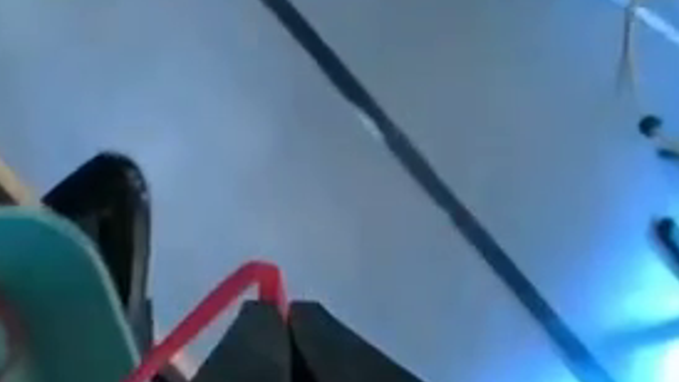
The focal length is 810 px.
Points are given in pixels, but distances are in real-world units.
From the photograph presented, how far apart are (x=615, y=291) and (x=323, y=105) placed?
95.4 centimetres

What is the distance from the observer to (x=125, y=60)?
1.40 meters

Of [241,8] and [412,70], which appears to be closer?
[241,8]

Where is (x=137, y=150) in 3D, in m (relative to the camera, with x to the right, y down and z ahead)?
(-0.347, -0.071, 1.357)

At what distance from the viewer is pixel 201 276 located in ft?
4.46

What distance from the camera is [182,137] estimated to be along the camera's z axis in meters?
1.43

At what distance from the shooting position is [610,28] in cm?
267.7

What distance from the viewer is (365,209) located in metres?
1.68

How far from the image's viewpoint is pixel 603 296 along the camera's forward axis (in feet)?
6.96

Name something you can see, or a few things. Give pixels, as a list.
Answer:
- red rubber band [204, 313]

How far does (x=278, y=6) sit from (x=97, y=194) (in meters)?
1.48

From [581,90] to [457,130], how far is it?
24.07 inches

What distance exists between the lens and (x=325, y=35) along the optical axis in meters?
1.78

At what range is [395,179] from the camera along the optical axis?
177.2 cm

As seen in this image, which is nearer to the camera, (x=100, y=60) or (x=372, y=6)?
(x=100, y=60)

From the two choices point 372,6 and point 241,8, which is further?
point 372,6

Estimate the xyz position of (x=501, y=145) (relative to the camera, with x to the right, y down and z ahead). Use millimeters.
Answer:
(383, -109, 2062)

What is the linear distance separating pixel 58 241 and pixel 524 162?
6.333 ft
